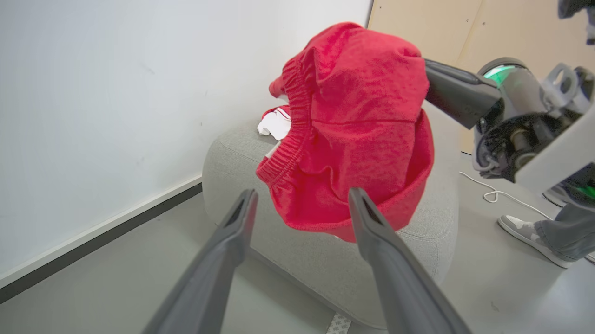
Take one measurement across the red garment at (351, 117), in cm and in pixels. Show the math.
Physical span ~ 13.8 cm
Opposite edges: (333, 234), (366, 29)
Span in pixels = sqrt((366 - 333)**2 + (234 - 29)**2) = 208 px
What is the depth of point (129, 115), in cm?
54.8
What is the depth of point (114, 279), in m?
0.54
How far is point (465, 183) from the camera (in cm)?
117.5
